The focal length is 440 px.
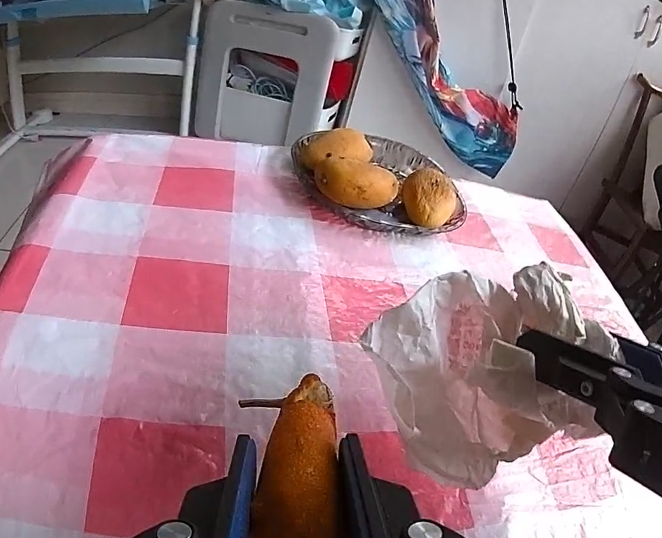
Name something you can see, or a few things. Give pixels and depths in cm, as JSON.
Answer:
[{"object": "red-and-white checked table", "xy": [166, 300], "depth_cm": 22.8}, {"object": "wrapper", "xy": [467, 373], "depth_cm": 16.3}]

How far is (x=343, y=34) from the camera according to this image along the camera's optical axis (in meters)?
0.986

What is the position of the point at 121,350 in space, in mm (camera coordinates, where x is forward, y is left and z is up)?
(196, 102, -38)

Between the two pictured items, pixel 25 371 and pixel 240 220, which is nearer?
pixel 25 371

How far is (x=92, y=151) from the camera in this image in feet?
1.036

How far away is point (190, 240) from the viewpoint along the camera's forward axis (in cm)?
27.1

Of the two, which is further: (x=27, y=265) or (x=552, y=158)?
(x=552, y=158)

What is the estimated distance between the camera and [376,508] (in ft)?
0.265

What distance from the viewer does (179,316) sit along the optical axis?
0.222 m

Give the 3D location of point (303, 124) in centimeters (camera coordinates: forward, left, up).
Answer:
(112.2, 6.6, 38.1)

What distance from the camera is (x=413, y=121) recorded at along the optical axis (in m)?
1.205

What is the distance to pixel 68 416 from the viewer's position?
0.161 metres

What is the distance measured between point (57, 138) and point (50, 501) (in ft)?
4.587

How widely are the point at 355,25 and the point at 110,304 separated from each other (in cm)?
102.3

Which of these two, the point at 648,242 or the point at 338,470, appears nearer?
the point at 338,470

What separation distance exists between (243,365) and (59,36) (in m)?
1.490

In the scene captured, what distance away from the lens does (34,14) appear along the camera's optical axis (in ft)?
2.168

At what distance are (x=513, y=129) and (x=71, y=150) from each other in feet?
3.790
